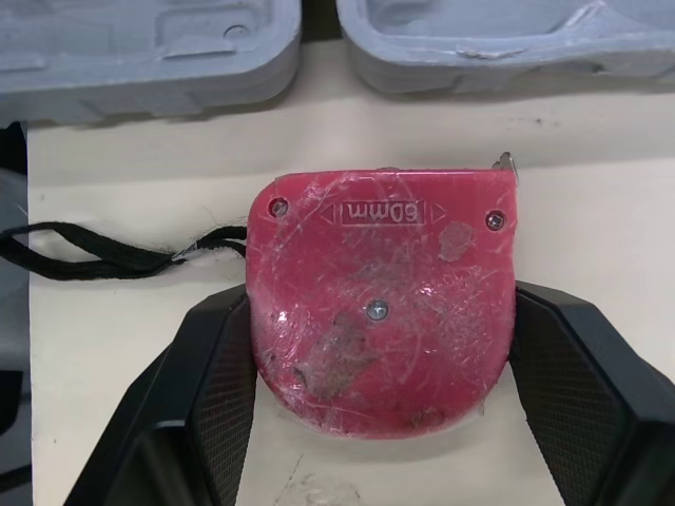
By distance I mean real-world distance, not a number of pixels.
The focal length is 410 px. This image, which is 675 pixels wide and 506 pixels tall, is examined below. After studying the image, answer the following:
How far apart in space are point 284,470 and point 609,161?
0.112m

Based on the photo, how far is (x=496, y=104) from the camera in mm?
109

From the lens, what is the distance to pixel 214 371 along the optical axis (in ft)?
0.222

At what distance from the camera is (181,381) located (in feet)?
0.210

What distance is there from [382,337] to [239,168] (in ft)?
0.186

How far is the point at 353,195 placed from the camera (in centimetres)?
8.7

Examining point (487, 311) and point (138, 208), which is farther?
point (138, 208)

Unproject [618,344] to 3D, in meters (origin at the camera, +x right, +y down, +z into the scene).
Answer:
(0.046, 0.015, 0.067)

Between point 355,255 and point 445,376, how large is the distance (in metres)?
0.031

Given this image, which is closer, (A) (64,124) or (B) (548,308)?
(B) (548,308)

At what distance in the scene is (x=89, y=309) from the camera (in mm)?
102

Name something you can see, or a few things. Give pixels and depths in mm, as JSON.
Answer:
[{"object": "red tape measure", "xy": [380, 316], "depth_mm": 85}]

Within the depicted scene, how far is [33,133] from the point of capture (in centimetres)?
10.9

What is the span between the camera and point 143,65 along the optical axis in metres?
0.088

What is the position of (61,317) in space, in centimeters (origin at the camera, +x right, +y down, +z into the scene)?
(-6.9, 1.6, 10.2)

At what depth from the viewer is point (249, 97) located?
0.101m
